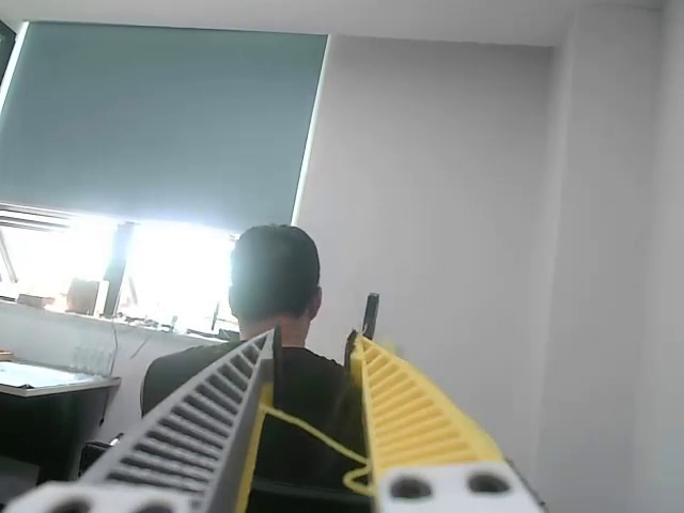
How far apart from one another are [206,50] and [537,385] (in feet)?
6.517

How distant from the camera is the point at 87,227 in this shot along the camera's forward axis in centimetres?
226.0

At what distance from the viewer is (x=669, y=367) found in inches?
52.61

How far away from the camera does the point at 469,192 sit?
6.094 feet

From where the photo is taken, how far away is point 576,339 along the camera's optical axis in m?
1.519

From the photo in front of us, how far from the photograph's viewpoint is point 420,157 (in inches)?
75.99

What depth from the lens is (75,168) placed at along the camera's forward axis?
7.530 ft

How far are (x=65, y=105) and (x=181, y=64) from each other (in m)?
0.622

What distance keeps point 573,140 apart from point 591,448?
0.986 metres

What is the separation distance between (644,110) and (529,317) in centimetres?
79.7

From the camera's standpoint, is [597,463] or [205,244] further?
[205,244]

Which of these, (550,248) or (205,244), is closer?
(550,248)

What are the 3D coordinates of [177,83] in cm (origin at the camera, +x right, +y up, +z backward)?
(-70.7, 78.0, -228.3)

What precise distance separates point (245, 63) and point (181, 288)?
106.2cm

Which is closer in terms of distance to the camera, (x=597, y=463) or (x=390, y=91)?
(x=597, y=463)

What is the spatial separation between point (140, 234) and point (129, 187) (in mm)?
217

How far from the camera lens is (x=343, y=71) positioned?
2092 millimetres

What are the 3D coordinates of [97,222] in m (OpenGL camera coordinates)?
(-1.060, 0.126, -2.235)

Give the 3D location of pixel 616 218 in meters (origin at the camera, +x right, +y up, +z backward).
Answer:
(0.929, 0.103, -1.577)

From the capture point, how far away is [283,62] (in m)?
2.190

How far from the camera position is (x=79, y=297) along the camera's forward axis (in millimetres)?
2218
